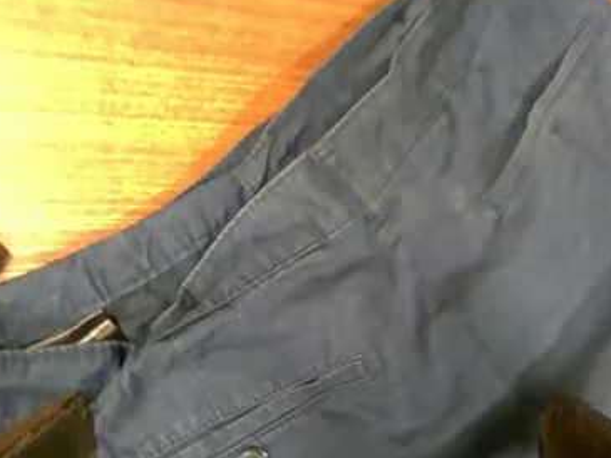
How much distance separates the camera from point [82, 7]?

That's 25.5cm.

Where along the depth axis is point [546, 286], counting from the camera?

It's roughly 28.5cm from the lens.

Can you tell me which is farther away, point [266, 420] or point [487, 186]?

Looks like point [487, 186].

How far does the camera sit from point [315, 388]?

Point [315, 388] sits about 25.1cm away.

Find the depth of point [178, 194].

Roughly 25.7cm.

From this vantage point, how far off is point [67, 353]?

That's 22.4cm.

